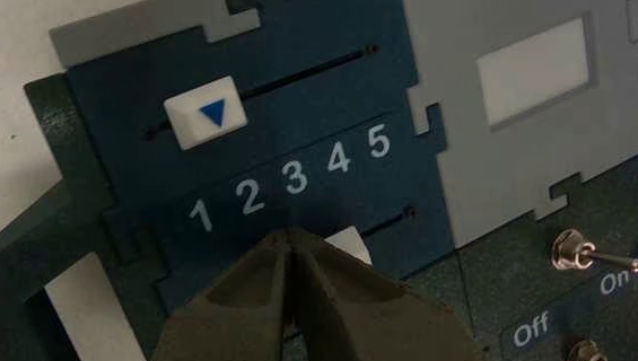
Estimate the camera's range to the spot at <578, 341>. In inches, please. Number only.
8.7
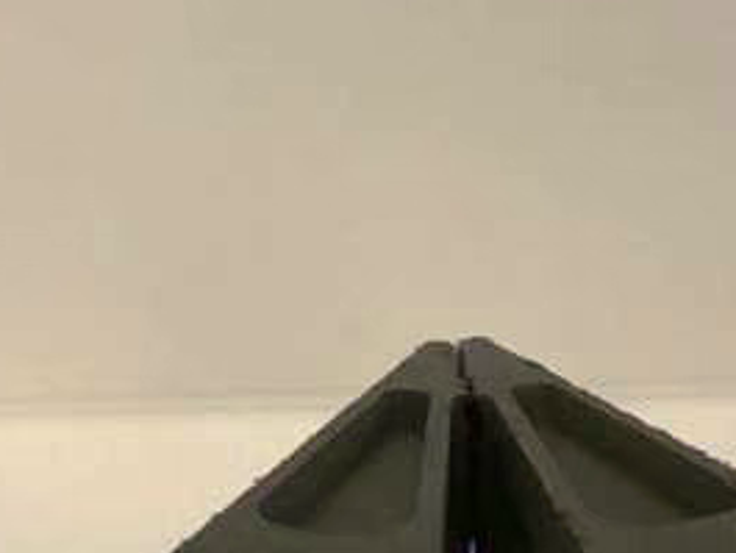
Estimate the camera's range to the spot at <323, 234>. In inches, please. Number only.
25.5
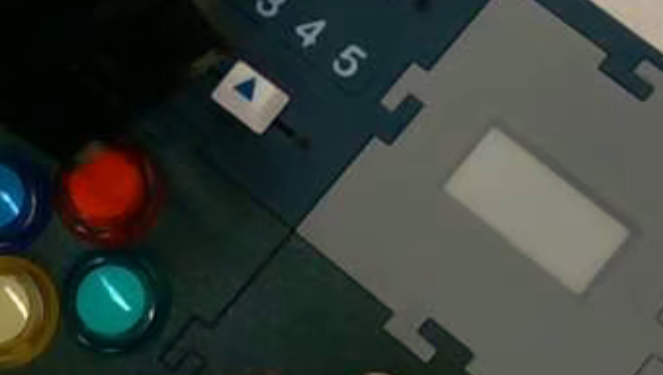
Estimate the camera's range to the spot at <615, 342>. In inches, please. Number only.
9.6
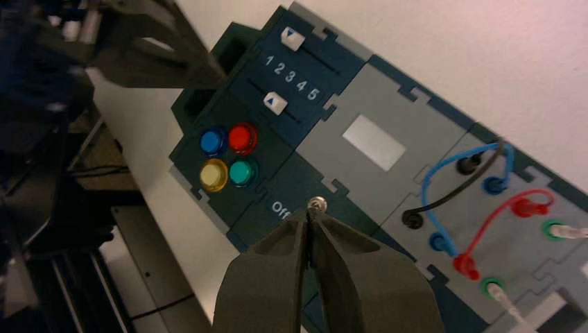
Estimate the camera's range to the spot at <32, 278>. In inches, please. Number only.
14.6
